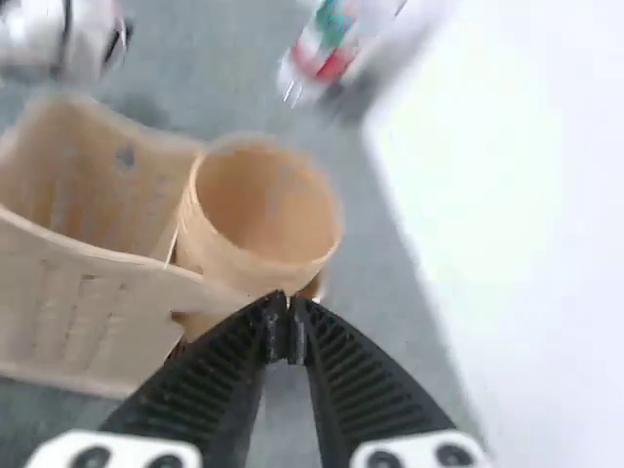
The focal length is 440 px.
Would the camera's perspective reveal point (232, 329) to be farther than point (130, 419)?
Yes

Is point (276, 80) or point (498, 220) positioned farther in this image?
point (276, 80)

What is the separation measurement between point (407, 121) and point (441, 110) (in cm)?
4.7

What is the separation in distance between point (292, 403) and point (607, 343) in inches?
10.59

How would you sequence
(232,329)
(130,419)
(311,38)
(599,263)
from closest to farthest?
1. (130,419)
2. (232,329)
3. (599,263)
4. (311,38)

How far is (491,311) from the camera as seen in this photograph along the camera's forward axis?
0.447 meters

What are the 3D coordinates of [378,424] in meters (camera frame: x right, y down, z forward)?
(0.013, 0.036, 0.083)

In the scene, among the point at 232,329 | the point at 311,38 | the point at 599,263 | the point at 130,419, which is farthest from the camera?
the point at 311,38

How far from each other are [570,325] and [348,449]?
15.34 inches

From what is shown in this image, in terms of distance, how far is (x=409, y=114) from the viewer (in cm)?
50.7

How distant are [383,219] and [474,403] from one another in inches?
8.78

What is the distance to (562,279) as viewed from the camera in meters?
0.395

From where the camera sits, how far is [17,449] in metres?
0.269

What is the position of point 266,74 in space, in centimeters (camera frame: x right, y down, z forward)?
(-5.2, -19.9, 56.8)

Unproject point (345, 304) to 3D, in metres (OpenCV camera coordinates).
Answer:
(0.040, 0.078, 0.460)

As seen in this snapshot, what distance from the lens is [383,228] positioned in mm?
533

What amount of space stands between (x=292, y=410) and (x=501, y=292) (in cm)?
23.2

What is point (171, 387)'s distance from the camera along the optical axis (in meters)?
0.089

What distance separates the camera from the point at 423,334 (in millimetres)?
487

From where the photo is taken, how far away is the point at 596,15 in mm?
354

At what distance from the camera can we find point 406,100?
0.509 meters

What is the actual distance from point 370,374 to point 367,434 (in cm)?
1.6
